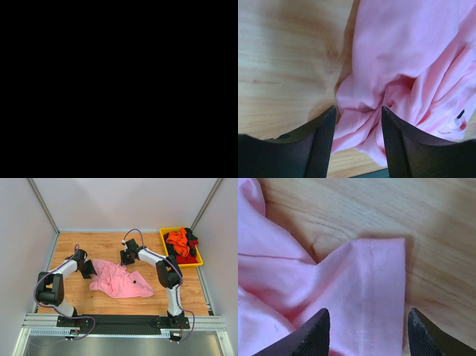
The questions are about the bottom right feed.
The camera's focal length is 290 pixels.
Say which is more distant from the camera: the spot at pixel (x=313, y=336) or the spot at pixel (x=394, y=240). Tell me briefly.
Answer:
The spot at pixel (x=394, y=240), by depth.
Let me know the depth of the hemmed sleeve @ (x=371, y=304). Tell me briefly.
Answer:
Roughly 15.6 cm.
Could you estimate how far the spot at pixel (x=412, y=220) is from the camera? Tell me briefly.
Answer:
Maybe 14.2 cm.
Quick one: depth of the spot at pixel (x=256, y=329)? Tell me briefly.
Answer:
Approximately 16.5 cm.
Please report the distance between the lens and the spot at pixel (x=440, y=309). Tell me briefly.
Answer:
The spot at pixel (x=440, y=309) sits about 15.1 cm away.
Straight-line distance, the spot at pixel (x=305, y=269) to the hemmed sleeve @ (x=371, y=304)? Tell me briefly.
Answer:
Approximately 4.1 cm.
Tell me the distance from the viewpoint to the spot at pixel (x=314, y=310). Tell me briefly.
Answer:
Roughly 16.2 cm.
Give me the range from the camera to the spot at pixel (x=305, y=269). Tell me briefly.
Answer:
Roughly 16.1 cm from the viewpoint.
